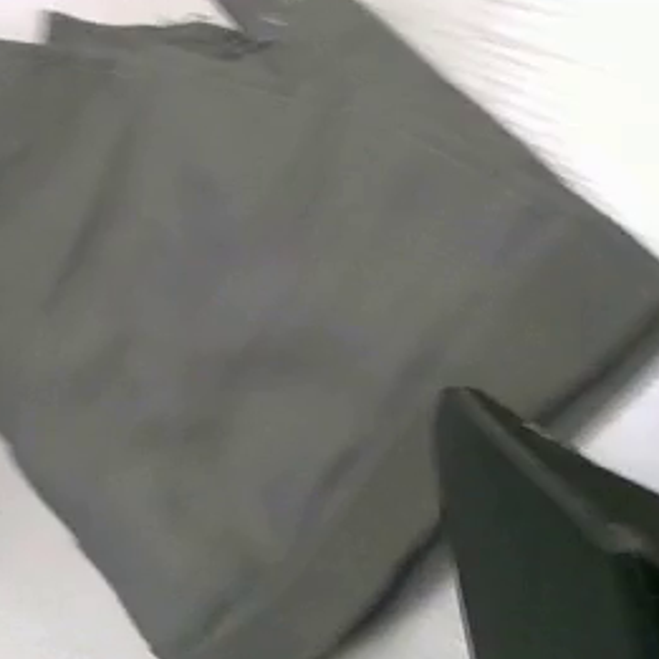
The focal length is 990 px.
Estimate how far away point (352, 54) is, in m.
0.38
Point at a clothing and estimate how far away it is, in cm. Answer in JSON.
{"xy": [236, 241], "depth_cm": 40.1}
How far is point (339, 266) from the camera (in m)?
0.37
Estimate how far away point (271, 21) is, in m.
0.40
